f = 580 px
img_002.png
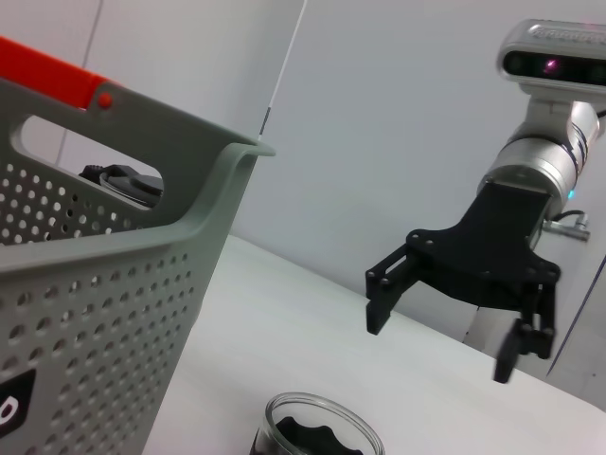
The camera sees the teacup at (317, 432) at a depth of 39.5 centimetres.
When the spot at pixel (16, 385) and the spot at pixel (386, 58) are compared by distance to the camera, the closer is the spot at pixel (16, 385).
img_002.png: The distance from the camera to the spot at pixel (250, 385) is 45.0 centimetres.
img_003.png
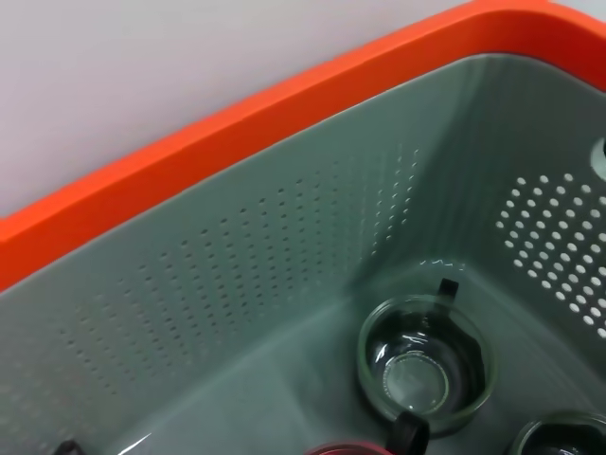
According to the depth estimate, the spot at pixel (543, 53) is 26.3 centimetres from the camera.
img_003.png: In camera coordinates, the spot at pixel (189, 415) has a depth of 34.6 centimetres.
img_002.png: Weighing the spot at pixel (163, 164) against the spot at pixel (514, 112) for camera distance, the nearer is the spot at pixel (163, 164).
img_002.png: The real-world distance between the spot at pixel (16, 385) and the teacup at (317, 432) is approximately 25.9 centimetres.
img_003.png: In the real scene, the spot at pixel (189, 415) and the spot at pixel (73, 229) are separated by 17.7 centimetres, point to point.
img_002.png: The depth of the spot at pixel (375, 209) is 84.1 centimetres.
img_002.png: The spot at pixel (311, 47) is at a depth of 84.4 centimetres.
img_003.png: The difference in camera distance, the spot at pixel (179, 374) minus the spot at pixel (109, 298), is 8.5 centimetres.
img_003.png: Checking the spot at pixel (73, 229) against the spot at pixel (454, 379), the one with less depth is the spot at pixel (73, 229).
